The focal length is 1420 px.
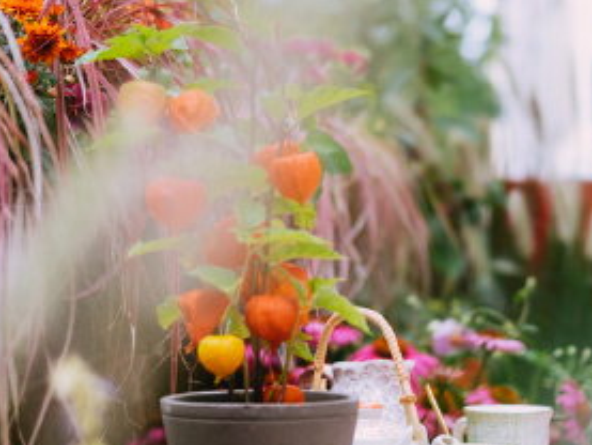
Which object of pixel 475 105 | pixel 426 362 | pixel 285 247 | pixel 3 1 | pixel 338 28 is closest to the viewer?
pixel 285 247

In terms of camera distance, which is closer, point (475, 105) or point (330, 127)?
point (330, 127)

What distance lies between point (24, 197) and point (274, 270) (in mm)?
182

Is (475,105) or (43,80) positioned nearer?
(43,80)

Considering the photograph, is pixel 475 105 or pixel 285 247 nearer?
pixel 285 247

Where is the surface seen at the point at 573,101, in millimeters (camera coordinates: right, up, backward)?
(621, 271, -3155)

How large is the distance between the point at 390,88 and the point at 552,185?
1.19 metres

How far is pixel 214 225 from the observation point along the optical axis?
1.05 meters

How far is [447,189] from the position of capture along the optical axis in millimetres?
3529

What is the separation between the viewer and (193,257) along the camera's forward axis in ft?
3.44

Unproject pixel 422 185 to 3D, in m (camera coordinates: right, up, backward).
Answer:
(0.31, 0.09, -3.48)

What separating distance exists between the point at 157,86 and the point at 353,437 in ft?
1.01

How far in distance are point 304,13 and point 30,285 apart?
1.40 m

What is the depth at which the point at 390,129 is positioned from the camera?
3.90 m

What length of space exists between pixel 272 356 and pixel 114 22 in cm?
43

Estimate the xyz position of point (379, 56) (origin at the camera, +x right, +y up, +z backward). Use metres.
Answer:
(0.32, 0.63, -5.44)

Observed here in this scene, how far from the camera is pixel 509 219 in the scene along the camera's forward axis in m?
3.48

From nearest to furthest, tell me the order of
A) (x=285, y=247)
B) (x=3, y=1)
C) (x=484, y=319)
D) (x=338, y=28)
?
(x=285, y=247), (x=3, y=1), (x=484, y=319), (x=338, y=28)

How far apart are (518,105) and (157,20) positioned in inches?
76.2

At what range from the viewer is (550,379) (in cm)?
271

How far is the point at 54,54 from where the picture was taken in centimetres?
117

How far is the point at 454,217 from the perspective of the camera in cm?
357

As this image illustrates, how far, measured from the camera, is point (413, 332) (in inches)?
114
